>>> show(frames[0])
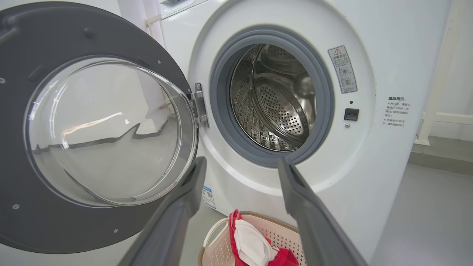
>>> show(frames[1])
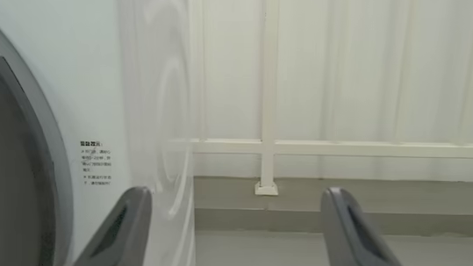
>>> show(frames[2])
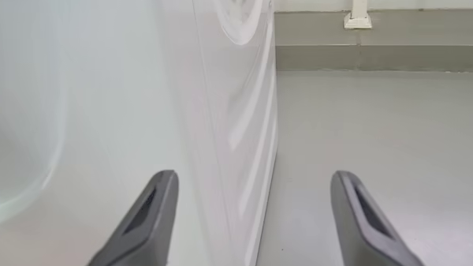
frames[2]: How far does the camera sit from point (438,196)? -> 62.2 centimeters
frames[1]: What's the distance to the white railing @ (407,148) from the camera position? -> 129.2 centimeters
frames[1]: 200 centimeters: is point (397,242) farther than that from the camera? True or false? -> false
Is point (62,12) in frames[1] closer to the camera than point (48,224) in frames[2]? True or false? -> false
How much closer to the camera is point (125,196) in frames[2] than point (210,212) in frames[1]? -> 97.2 centimeters
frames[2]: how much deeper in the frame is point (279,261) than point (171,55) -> 35.3 centimeters
